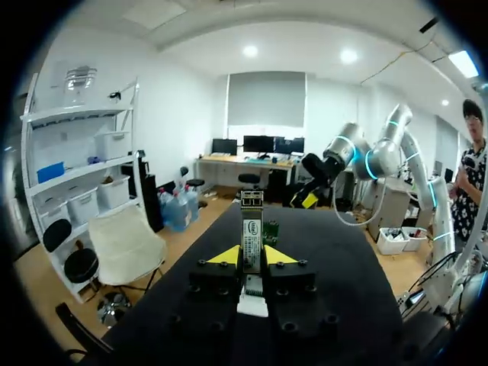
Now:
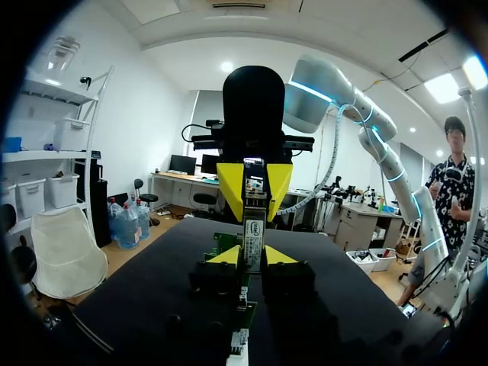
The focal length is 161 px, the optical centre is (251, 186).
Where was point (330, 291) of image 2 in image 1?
[340, 265]
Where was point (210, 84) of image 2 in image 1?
[239, 67]
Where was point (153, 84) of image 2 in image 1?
[181, 78]
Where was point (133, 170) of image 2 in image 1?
[177, 159]
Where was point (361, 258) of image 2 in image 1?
[393, 236]
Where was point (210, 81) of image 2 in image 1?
[239, 65]
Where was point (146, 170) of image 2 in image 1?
[190, 156]
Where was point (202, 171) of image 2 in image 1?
[244, 150]
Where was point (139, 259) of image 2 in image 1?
[202, 241]
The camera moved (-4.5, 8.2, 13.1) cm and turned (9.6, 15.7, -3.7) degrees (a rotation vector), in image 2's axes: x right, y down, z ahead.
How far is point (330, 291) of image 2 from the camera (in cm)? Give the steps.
Match in image 1: (340, 265)
Lens distortion: too large to triangulate
Depth: about 30.4 cm
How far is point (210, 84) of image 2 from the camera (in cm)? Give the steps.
Match in image 1: (239, 67)
Lens distortion: too large to triangulate
Depth: about 259.6 cm
